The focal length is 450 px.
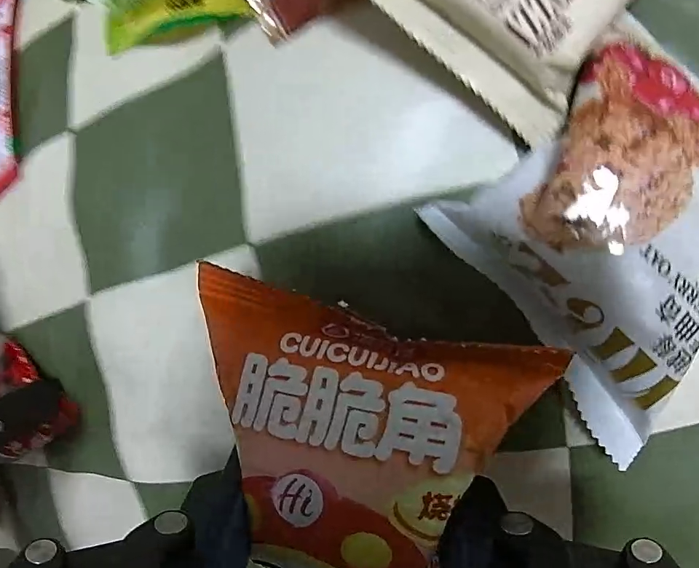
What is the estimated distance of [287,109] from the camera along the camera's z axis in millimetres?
114

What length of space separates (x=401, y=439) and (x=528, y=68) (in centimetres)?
8.3

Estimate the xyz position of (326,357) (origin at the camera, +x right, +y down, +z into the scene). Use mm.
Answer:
(-4, 14, 84)

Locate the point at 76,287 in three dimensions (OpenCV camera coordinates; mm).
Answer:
(-98, -1, 141)

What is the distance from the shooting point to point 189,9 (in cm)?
12.3

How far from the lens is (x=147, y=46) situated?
13.1 cm

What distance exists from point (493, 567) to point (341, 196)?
3.50 inches

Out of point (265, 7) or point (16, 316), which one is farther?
point (16, 316)

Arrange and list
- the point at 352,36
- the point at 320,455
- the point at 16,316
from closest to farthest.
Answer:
the point at 320,455, the point at 352,36, the point at 16,316

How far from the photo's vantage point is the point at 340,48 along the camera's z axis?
0.11 m

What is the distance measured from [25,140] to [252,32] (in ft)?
0.38

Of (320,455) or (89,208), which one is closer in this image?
(320,455)

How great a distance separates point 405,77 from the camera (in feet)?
0.34

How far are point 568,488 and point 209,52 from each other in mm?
161

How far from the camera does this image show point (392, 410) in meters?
0.08

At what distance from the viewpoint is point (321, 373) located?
0.271 ft

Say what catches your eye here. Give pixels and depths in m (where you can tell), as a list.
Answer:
- white oat-cookie packet (659, 236)
- orange corn-snack bag (368, 411): 0.079 m

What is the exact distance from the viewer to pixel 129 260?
0.435 feet
